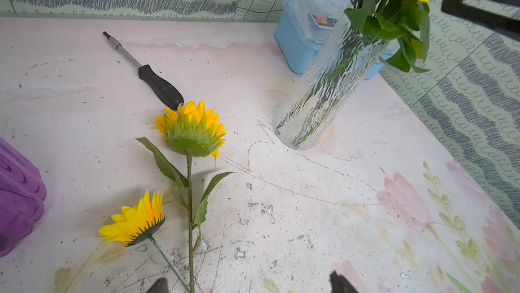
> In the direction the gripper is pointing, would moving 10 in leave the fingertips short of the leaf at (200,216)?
no
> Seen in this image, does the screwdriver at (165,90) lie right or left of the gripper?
left
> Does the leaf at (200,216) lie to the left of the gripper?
yes
